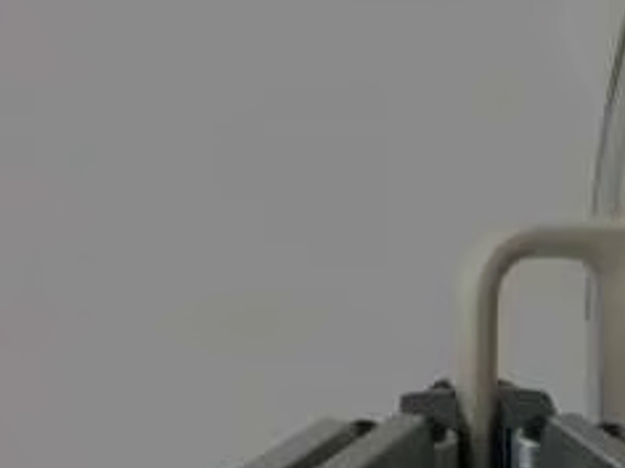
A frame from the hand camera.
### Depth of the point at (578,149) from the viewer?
0.520 meters.

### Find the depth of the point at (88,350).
0.543 meters.

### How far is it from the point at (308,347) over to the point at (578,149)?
0.203 meters.

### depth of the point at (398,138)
0.530 meters.

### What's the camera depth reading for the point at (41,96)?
0.547 meters.

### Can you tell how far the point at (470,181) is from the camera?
0.525 meters.

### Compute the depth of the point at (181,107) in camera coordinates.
0.543 meters.

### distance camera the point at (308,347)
0.530 meters.

